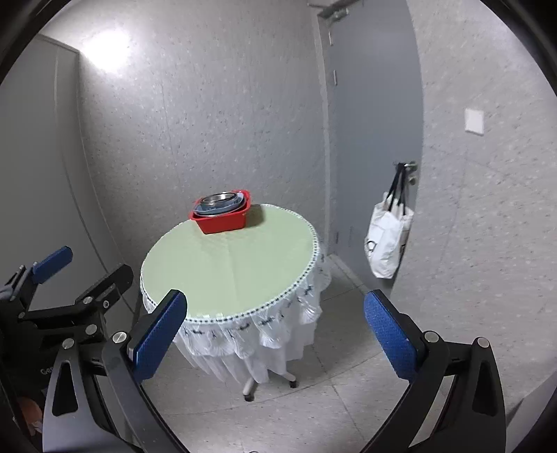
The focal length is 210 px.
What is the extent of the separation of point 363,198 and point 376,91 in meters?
0.835

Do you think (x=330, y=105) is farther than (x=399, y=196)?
Yes

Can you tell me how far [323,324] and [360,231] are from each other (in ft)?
2.698

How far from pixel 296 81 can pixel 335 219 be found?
4.435 ft

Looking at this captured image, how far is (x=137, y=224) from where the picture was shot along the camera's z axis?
1.595 meters

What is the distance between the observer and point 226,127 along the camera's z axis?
4.918 ft

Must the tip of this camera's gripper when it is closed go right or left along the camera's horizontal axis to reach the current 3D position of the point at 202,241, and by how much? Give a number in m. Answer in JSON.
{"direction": "left", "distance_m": 0.237}

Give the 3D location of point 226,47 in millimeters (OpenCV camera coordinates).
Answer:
(-358, -1378, 1200)

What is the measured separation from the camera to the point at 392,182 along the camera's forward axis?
125.0 centimetres

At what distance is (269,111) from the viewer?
1.533 metres

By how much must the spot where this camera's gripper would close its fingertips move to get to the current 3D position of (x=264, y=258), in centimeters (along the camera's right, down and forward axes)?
(-2.5, 4.7, 46.1)

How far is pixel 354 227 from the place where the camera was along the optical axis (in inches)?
71.16

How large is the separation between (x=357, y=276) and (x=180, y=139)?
192.2 centimetres

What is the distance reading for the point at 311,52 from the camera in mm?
1374

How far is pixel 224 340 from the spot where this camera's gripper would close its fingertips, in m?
0.494

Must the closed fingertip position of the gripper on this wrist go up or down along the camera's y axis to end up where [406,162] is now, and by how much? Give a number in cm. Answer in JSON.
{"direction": "up", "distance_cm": 43.0}

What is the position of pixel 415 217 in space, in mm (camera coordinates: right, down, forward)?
(826, -59, 1052)

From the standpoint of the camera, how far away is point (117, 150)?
1.293m

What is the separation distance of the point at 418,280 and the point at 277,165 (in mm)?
1380

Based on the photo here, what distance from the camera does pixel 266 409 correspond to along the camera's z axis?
0.953 metres

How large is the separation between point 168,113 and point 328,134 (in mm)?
1341

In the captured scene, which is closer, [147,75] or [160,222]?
[147,75]

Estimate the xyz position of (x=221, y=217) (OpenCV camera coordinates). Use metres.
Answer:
(-0.157, -0.032, 0.649)

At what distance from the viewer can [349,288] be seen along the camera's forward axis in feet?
5.893
